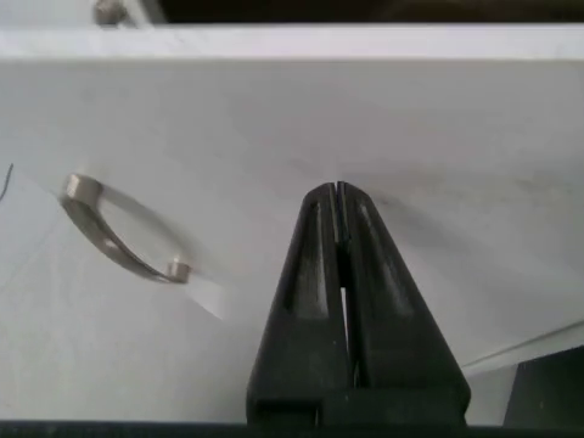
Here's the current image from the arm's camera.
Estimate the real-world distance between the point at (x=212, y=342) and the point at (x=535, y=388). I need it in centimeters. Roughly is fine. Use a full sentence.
The Euclidean distance from the point at (x=212, y=342) to the point at (x=535, y=388) measures 67 cm.
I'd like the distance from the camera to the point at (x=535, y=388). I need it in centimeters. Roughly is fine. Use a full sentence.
The distance from the camera to the point at (x=535, y=388) is 71 cm.
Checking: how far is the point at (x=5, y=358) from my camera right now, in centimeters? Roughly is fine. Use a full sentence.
The camera is separated from the point at (x=5, y=358) by 96 cm.
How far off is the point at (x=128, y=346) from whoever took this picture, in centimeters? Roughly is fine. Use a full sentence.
The estimated depth of the point at (x=128, y=346) from the camera is 93 cm.
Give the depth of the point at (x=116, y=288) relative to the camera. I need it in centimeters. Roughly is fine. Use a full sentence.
From the lens, the point at (x=116, y=288) is about 95 cm away.
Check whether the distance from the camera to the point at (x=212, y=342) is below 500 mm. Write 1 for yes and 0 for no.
0
